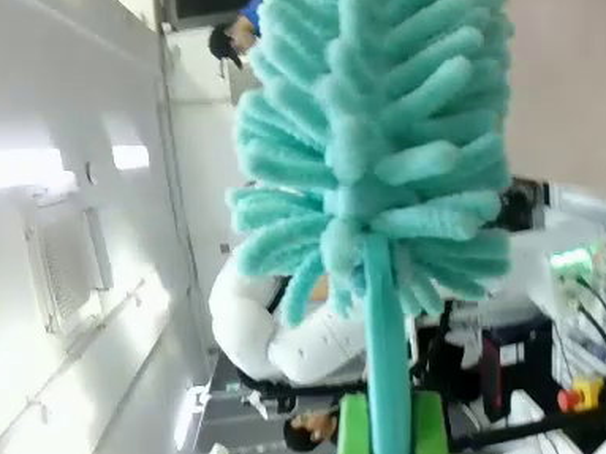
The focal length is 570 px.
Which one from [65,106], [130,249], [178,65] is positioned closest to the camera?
[65,106]

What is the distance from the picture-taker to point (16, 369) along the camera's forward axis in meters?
2.40

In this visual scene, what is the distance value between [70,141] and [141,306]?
5.045ft

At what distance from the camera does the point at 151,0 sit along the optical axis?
5574mm

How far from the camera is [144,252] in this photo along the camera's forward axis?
189.75 inches

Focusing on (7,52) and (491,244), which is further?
(7,52)

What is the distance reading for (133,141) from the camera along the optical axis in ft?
16.08

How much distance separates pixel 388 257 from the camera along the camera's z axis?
12.8 centimetres

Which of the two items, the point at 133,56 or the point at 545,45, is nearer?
the point at 545,45

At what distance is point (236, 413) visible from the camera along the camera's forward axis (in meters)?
5.15

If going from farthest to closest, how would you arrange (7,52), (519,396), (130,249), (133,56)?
1. (133,56)
2. (130,249)
3. (7,52)
4. (519,396)

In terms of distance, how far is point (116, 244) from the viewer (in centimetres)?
413.2

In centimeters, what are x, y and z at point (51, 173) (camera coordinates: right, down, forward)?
(-147.3, -33.1, 311.7)

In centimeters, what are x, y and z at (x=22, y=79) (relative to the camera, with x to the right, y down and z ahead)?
(-155.9, -82.9, 284.4)

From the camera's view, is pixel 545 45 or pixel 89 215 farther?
pixel 89 215

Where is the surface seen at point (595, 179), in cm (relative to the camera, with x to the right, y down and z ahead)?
(39.7, -7.1, 70.7)

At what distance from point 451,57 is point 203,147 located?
20.762ft

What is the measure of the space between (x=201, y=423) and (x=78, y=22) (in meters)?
3.62

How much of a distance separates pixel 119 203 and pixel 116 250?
0.43 m

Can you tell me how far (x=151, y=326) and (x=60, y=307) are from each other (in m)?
1.63

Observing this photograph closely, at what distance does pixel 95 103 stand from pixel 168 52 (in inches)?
93.98

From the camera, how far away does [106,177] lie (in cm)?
412.5

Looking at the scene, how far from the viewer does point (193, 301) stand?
6.12m
